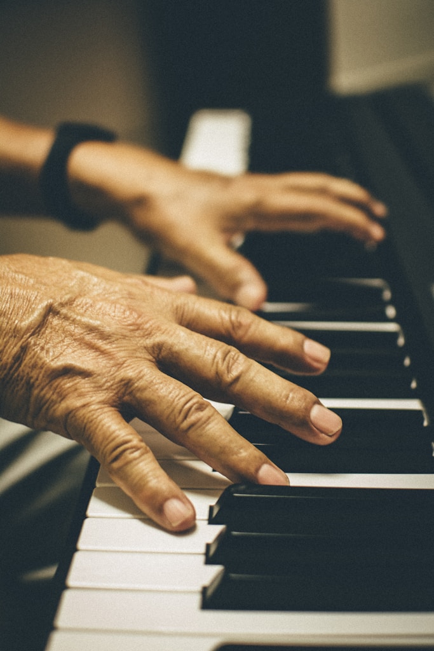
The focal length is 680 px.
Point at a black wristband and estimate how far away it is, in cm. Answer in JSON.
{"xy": [60, 177], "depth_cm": 43.1}
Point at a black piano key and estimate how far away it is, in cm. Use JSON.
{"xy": [352, 428], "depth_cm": 27.8}
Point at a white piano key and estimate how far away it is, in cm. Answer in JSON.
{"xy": [139, 571], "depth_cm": 23.3}
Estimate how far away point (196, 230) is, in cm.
37.9
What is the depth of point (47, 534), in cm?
31.1
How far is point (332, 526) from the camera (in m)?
0.240
